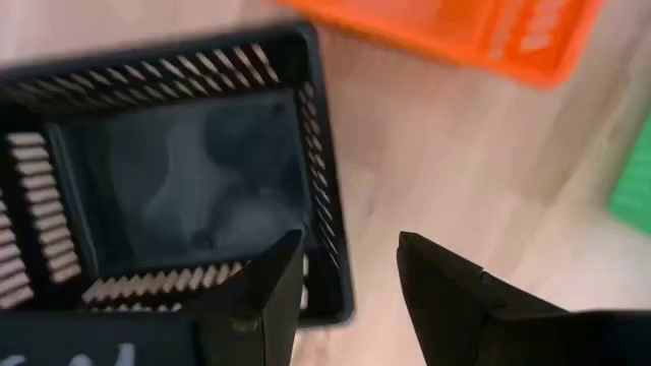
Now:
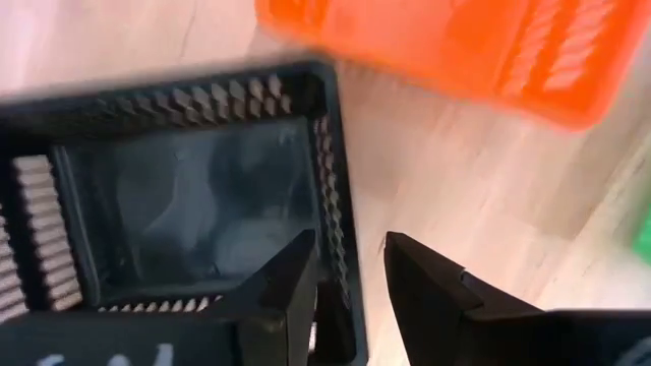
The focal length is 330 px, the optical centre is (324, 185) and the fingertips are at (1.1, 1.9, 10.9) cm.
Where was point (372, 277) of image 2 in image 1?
[359, 245]
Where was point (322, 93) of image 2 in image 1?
[308, 59]
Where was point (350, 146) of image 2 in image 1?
[334, 115]
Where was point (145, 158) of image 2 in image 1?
[139, 126]
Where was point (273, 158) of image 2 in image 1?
[262, 131]
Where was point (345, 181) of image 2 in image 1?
[330, 151]
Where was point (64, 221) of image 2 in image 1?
[60, 195]
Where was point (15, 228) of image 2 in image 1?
[12, 201]
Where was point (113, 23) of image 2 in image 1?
out of view
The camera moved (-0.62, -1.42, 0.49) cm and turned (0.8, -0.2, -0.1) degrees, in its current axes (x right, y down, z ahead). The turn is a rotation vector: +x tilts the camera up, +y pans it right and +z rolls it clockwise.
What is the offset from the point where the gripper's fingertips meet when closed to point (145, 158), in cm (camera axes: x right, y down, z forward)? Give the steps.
In image 1: (139, 126)
Lens distortion: small
With the camera's turn undone = (139, 126) rotated by (-0.8, 0.2, 0.1) degrees = (141, 131)
Shift in y = 131 - 158 = -27 px
Pixels from centre = 131 - 185 = -54 px
Depth = (focal length · move down - pixels from centre · move ahead) / shift = (330 · (-1.42) - (-54) · 0.49) / (-27) = (-468.6 - (-26.46)) / (-27) = -442.14 / (-27) = 16.4 cm
Right of the camera = (x - centre x) · depth / focal length = (145 - 324) · 16.4 / 330 = -8.9 cm
Down from the camera = (y - centre y) · depth / focal length = (158 - 185) · 16.4 / 330 = -1.3 cm
From the fingertips = (right, down, depth) - fingertips = (-8.9, -1.3, 16.4) - (1.1, 1.9, 10.9) = (-10.0, -3.2, 5.5) cm
Is that point where the fingertips would close? no
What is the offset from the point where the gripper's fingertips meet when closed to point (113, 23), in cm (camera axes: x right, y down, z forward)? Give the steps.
In image 1: out of view, so can't triangulate
Depth by eye ≈ 15.1 cm
Right of the camera ≈ -9.8 cm
Down from the camera ≈ -7.5 cm
From the fingertips = (right, down, depth) - fingertips = (-9.8, -7.5, 15.1) - (1.1, 1.9, 10.9) = (-10.9, -9.4, 4.2) cm
Is that point where the fingertips would close? no
